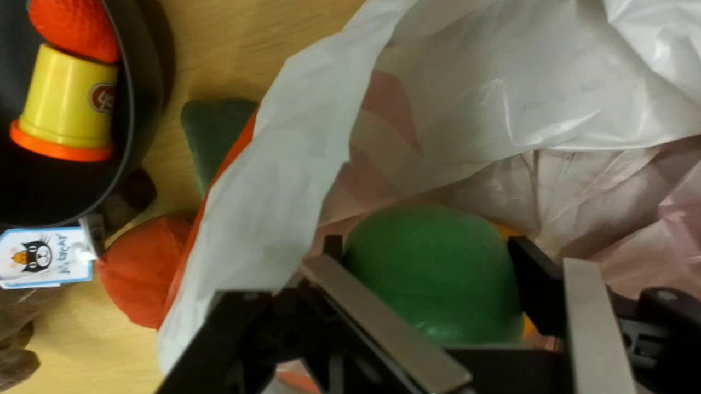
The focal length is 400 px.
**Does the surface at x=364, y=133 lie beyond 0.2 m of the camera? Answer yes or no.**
yes

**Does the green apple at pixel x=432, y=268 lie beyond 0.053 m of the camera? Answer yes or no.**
yes

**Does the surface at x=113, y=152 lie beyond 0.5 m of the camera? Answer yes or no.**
no

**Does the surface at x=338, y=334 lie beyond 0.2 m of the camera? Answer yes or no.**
no

